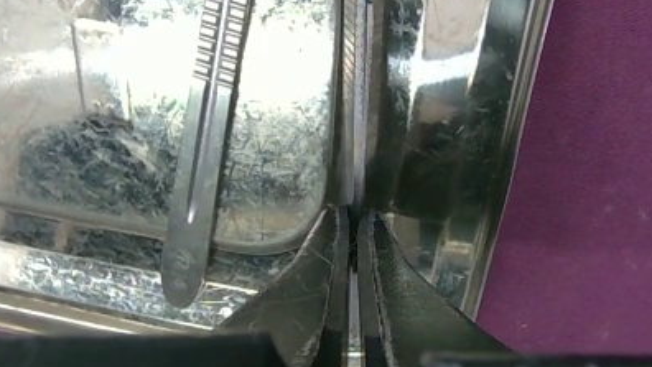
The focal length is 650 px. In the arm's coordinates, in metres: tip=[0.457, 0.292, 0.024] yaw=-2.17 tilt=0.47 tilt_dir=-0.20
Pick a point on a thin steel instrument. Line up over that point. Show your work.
Thin steel instrument: pixel (359, 40)
Going straight down, the gripper lands at: (357, 219)
Error right in the picture ≈ 0.002 m
Error up in the picture ≈ 0.045 m
Picture right, in the arm's axes = (cos(yaw), sin(yaw)) = (cos(-2.17), sin(-2.17)) = (-0.564, -0.826)
Picture up, in the arm's axes = (-sin(yaw), cos(yaw)) = (0.826, -0.564)
Move = error right × picture right + error up × picture up = 0.002 × (-0.564, -0.826) + 0.045 × (0.826, -0.564) = (0.036, -0.027) m
Goal = tip + move = (0.457, 0.292) + (0.036, -0.027) = (0.493, 0.265) m
Length of the move = √(0.036² + (-0.027)²) = 0.045 m
Lined up already (within 0.02 m)? 0.045 ≥ 0.02, so no
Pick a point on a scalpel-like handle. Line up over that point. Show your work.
Scalpel-like handle: pixel (221, 73)
Going straight down, the gripper lands at: (357, 219)
Error right in the picture ≈ -0.029 m
Error up in the picture ≈ 0.035 m
Picture right, in the arm's axes = (cos(yaw), sin(yaw)) = (cos(-2.17), sin(-2.17)) = (-0.564, -0.826)
Picture up, in the arm's axes = (-sin(yaw), cos(yaw)) = (0.826, -0.564)
Move = error right × picture right + error up × picture up = -0.029 × (-0.564, -0.826) + 0.035 × (0.826, -0.564) = (0.045, 0.004) m
Goal = tip + move = (0.457, 0.292) + (0.045, 0.004) = (0.502, 0.296) m
Length of the move = √(0.045² + 0.004²) = 0.045 m
Lined up already (within 0.02 m)? 0.045 ≥ 0.02, so no
